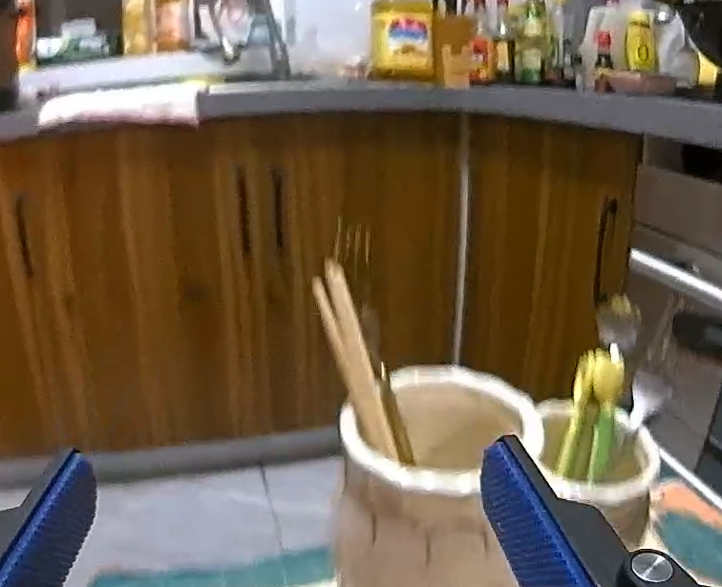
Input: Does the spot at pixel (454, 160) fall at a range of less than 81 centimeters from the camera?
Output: No
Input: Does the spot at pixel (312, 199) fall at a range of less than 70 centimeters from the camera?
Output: No
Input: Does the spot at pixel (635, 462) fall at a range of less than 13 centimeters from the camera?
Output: No
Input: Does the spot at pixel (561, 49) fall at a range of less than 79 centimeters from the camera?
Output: No
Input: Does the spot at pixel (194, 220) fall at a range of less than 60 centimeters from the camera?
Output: No
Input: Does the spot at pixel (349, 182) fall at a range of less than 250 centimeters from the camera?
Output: Yes
